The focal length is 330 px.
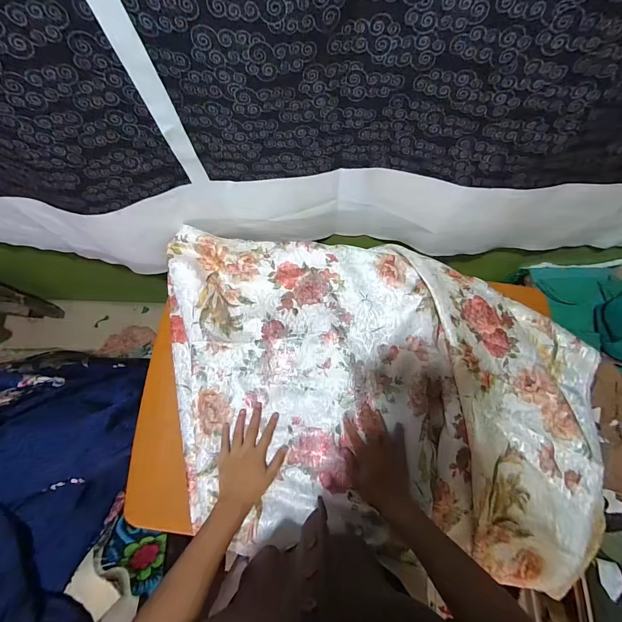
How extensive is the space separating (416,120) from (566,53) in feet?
0.531

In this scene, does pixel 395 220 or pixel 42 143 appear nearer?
pixel 42 143

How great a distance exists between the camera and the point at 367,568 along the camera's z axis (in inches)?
12.68

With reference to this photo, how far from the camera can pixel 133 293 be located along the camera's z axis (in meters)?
1.286

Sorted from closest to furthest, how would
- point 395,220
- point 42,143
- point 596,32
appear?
point 596,32 < point 42,143 < point 395,220

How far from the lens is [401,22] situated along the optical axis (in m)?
0.337

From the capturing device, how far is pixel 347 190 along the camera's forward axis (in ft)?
2.030

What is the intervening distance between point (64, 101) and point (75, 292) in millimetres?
1051

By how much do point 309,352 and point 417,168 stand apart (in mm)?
355

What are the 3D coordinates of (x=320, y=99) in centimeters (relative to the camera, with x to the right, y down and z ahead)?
(1.2, -26.2, 41.2)

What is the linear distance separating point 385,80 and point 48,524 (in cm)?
82.4

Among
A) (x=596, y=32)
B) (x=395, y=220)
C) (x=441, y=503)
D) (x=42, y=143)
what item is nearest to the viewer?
(x=596, y=32)

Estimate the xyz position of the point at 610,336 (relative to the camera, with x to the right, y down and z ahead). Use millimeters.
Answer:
(634, 54, 687)

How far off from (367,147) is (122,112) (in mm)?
330

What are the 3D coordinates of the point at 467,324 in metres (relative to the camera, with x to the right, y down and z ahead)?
(0.274, 0.023, 0.572)

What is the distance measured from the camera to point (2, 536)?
19.69 inches

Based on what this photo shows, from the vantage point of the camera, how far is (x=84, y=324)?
4.337 ft

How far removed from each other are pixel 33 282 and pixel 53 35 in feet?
3.528

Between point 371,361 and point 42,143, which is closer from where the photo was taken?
point 42,143

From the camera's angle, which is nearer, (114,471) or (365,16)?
(365,16)

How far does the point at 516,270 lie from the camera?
2.946 ft

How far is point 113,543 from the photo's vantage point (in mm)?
577

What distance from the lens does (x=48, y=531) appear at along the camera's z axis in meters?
0.533
